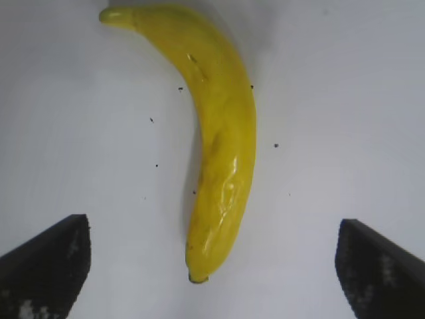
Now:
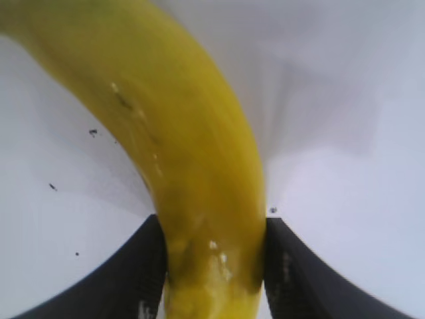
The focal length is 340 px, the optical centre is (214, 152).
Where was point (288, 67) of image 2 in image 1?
[292, 58]
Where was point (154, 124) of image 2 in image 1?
[219, 77]
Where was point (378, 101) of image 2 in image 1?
[342, 82]
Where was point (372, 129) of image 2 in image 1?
[338, 99]
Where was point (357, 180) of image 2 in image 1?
[328, 131]
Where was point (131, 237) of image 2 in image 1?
on the gripper
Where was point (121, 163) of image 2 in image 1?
[190, 108]
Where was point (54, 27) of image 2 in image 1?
[173, 24]
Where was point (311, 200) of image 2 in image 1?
[300, 142]
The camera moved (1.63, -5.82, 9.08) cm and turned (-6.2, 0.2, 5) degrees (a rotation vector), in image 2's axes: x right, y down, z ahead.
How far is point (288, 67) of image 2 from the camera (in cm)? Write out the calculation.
Match in image 1: (292, 58)
Lens distortion: small
With the camera's turn undone = (292, 58) rotated by (6.2, -0.2, -5) degrees = (283, 10)
Disparity in y = 10 − 67 = -57 px
Pixels from centre = 10 − 152 = -142 px
Depth = (focal length × move down − pixels from centre × move ahead) ÷ disparity = (340 × (-5.82) − (-142) × 9.08) ÷ (-57) = (-1978.8 − (-1289.36)) ÷ (-57) = -689.44 ÷ (-57) = 12.1 cm
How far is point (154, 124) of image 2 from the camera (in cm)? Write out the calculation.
Match in image 1: (219, 77)
Lens distortion: small
With the camera's turn undone = (219, 77) rotated by (6.2, -0.2, -5) degrees = (210, 37)
Disparity in y = 37 − 124 = -87 px
Pixels from centre = 37 − 152 = -115 px
Depth = (focal length × move down − pixels from centre × move ahead) ÷ disparity = (340 × (-5.82) − (-115) × 9.08) ÷ (-87) = (-1978.8 − (-1044.2)) ÷ (-87) = -934.6 ÷ (-87) = 10.7 cm
